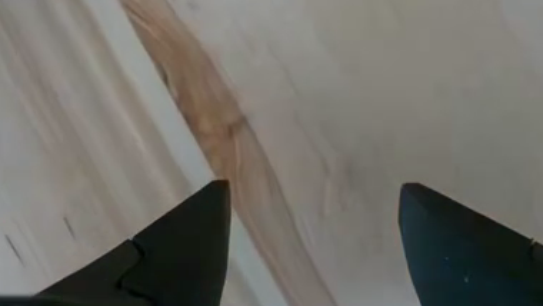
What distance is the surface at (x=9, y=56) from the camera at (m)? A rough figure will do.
Around 0.14 m.
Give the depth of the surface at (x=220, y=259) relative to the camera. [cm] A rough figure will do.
10 cm.
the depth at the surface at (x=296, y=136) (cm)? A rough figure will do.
It's roughly 13 cm from the lens.
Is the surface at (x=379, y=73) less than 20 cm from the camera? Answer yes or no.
yes
